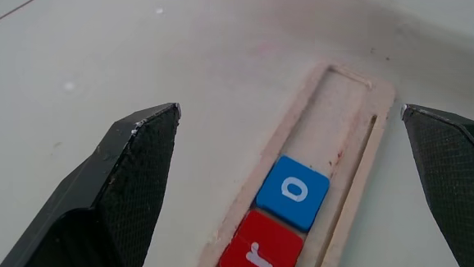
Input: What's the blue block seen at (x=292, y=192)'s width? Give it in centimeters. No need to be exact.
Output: 3
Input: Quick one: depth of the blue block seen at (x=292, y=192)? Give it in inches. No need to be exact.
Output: 7
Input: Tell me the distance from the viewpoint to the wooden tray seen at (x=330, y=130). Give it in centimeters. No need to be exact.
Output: 21
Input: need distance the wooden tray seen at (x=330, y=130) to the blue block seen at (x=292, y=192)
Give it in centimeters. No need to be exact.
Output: 5
